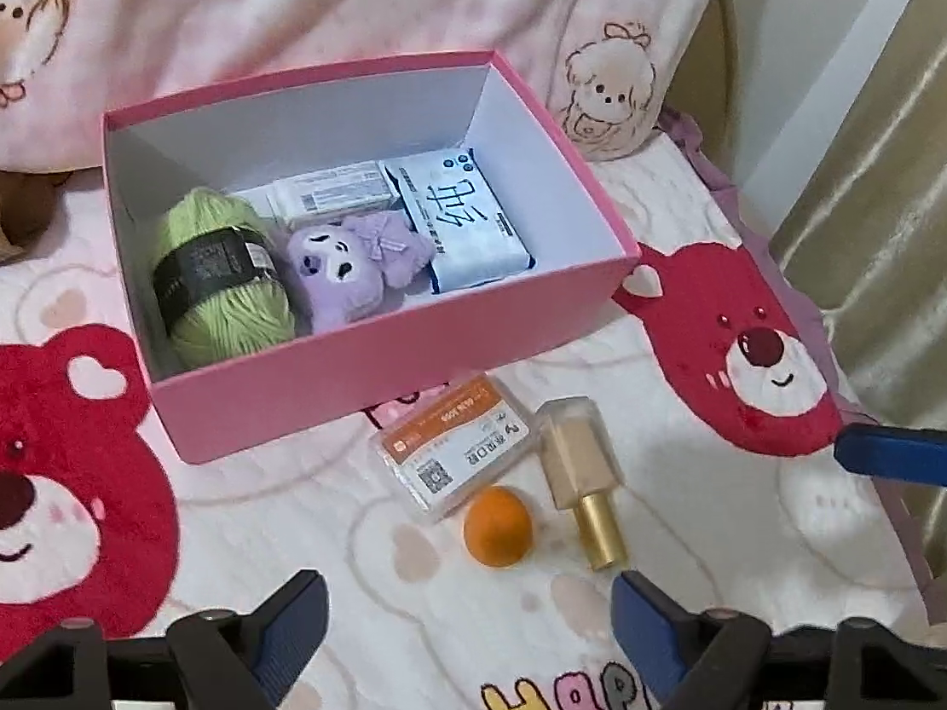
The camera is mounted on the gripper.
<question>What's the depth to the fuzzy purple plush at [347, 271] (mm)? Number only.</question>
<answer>385</answer>
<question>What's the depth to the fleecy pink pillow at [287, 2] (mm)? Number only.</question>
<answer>337</answer>
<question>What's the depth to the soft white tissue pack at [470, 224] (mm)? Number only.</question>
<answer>445</answer>
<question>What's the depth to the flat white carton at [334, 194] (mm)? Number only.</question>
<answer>419</answer>
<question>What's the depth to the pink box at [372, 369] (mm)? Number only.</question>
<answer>345</answer>
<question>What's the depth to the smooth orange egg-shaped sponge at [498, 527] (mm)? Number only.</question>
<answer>352</answer>
